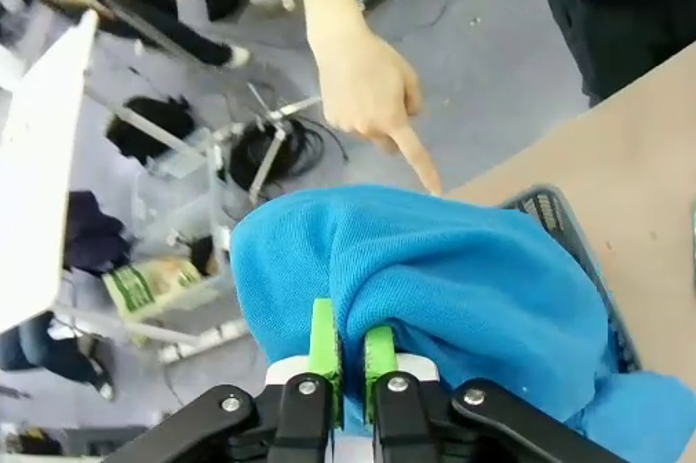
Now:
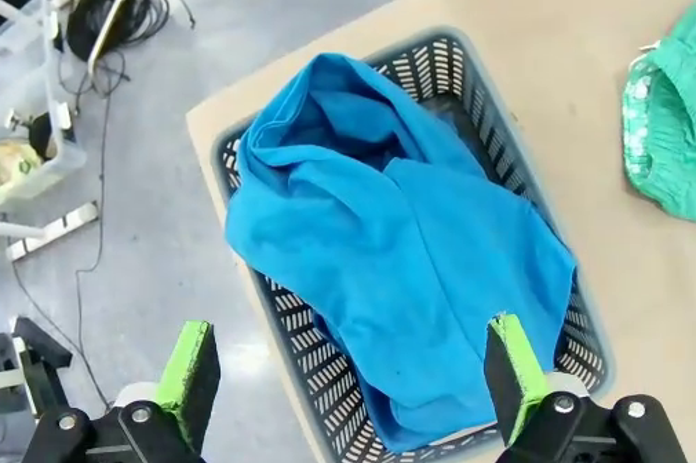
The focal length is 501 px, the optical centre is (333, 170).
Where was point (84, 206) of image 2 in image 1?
[241, 319]
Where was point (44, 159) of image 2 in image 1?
[204, 275]
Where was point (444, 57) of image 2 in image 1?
[547, 204]
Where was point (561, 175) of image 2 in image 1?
[645, 290]
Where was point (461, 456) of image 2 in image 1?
out of view
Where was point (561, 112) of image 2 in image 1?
[645, 238]
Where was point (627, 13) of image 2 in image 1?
out of view
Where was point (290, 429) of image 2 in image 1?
out of view
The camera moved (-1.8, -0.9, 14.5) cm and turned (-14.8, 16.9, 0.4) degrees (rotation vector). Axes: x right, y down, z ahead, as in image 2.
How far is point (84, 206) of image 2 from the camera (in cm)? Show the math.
Same point in image 1: (241, 319)
Lens distortion: too large to triangulate
Depth by eye ≈ 158.2 cm
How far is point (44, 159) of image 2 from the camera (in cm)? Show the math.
Same point in image 1: (204, 275)
Lens distortion: too large to triangulate
Depth by eye ≈ 165.8 cm
